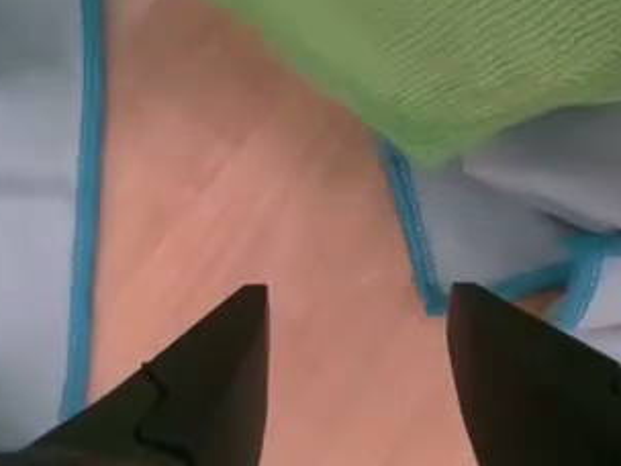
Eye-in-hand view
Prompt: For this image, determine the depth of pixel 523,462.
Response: about 3.2 in

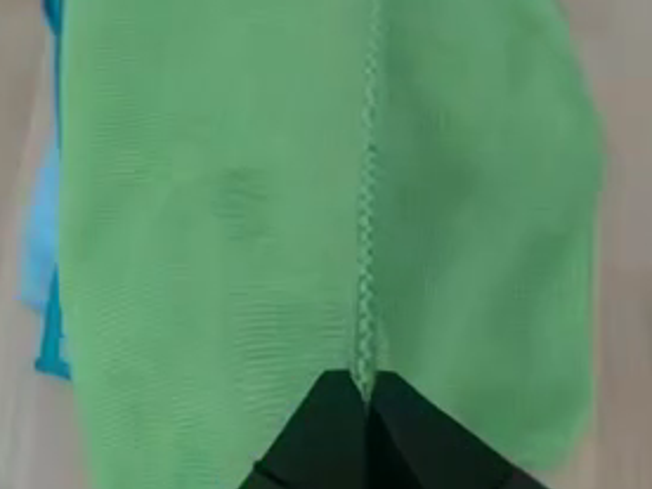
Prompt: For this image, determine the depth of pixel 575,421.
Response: about 11.4 in

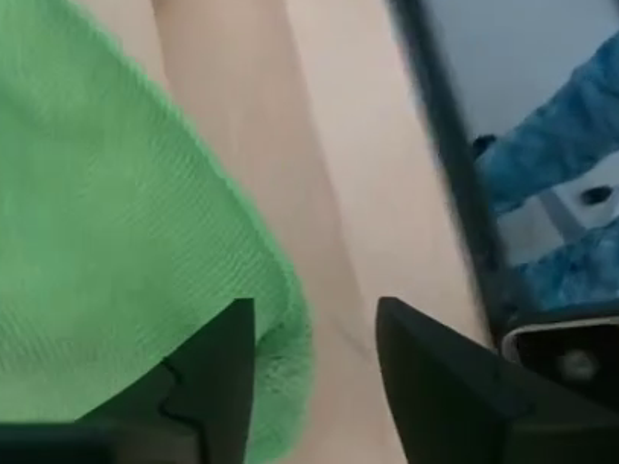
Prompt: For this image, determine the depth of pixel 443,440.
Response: about 3.0 in

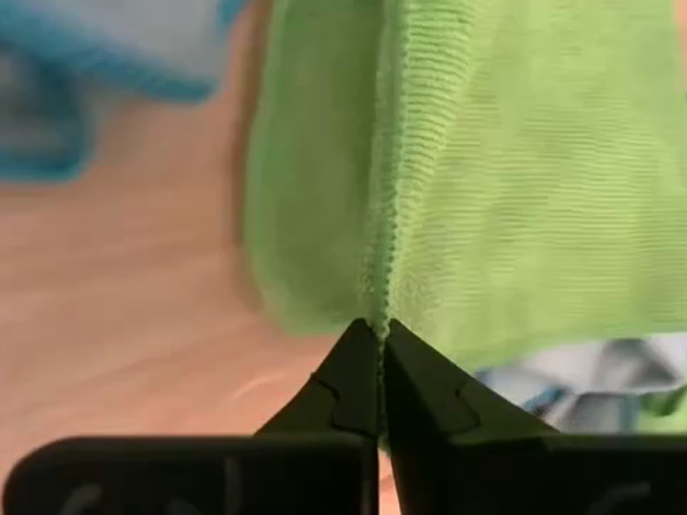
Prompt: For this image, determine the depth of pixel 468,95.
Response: about 5.6 in

